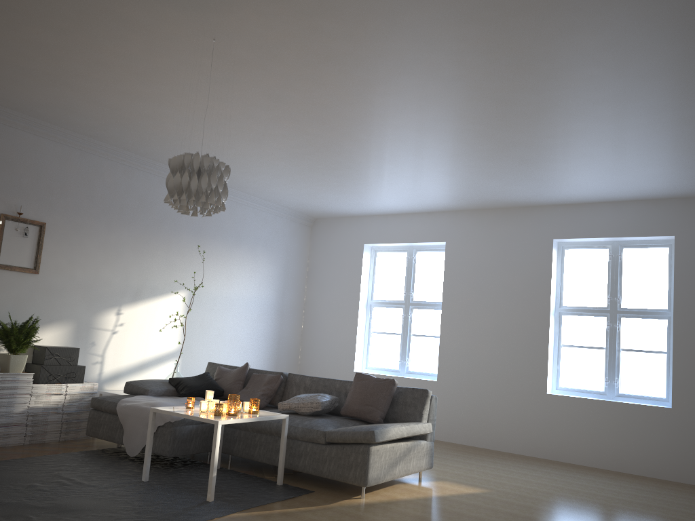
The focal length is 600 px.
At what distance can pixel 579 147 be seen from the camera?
16.0ft

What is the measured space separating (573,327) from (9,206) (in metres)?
5.78

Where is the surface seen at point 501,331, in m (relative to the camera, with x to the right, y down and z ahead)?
(1.78, 0.71, 6.92)

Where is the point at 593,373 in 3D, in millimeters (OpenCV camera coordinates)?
(2677, 1126, 6549)

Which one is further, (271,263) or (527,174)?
(271,263)

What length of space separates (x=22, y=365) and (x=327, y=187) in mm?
3527

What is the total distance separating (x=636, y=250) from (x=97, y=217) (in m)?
5.59

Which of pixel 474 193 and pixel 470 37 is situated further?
pixel 474 193

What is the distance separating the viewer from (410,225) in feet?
25.6

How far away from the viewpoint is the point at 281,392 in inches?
223

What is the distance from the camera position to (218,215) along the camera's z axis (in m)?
7.20

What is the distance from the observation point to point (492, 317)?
701cm

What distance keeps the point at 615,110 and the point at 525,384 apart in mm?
3497

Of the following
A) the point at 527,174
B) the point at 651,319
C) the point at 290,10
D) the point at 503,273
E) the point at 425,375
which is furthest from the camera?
the point at 425,375

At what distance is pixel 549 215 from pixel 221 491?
4675 mm

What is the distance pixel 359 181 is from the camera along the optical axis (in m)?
6.46

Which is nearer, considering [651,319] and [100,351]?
[100,351]

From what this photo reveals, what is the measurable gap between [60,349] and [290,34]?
3.57m

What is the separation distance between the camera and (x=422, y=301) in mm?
7792

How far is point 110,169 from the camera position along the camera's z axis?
599cm

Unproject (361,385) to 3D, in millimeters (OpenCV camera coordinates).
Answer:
(116, 968, 5035)

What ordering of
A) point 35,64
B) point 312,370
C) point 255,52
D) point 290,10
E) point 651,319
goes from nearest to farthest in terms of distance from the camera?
1. point 290,10
2. point 255,52
3. point 35,64
4. point 651,319
5. point 312,370

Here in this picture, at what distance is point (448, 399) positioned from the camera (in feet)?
23.5
